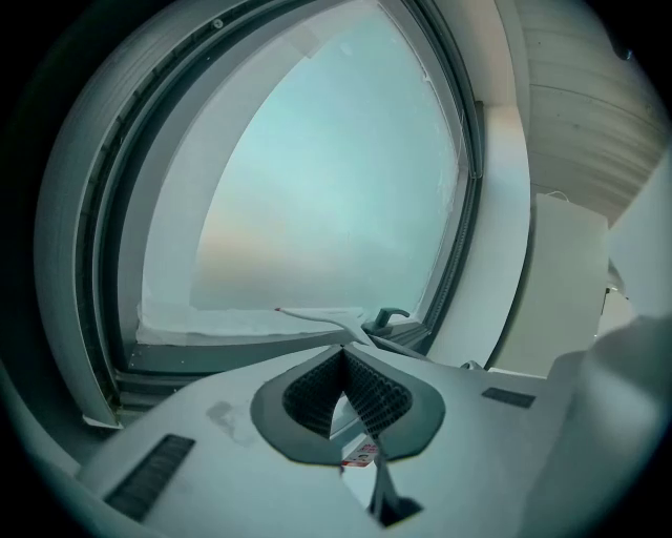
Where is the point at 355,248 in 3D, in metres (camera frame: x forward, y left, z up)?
(0.254, -0.026, 0.031)

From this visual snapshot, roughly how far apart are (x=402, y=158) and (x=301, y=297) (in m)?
0.326

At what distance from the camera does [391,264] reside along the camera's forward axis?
35.1 centimetres

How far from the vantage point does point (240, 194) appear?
0.125 metres

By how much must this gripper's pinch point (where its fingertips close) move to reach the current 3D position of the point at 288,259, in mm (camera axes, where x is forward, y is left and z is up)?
(69, 67, 64)

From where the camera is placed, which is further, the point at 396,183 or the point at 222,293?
the point at 396,183

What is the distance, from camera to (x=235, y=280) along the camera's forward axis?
0.144 m

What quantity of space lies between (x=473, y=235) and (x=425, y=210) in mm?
407

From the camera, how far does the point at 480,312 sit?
0.520 meters

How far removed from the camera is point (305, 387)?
2.65 inches

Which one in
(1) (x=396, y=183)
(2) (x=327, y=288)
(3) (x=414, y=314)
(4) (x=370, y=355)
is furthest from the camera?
(3) (x=414, y=314)

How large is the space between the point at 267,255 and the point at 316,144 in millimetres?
140

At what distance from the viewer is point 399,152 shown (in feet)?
0.862

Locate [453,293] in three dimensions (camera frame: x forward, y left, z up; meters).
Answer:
(0.603, -0.495, -0.113)

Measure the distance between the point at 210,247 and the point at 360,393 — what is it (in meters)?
0.165

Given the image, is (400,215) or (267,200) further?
(400,215)

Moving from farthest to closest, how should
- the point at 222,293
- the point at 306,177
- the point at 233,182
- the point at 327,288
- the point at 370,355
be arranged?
the point at 327,288 > the point at 306,177 > the point at 222,293 > the point at 233,182 > the point at 370,355

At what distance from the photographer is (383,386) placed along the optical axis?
2.57 inches

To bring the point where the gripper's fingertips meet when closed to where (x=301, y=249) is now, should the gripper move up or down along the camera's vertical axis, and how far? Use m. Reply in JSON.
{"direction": "up", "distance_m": 0.075}

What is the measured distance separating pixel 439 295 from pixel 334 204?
603 mm

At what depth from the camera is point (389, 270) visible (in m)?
0.353

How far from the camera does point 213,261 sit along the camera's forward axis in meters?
0.125

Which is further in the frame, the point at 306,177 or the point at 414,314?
the point at 414,314

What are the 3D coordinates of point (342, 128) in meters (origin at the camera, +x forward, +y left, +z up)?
(0.171, -0.005, 0.184)

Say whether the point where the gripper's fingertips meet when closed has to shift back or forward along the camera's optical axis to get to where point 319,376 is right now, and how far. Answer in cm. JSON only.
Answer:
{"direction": "back", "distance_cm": 3.1}

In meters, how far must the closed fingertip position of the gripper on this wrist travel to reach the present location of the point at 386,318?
0.251

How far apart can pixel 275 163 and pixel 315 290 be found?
0.164m
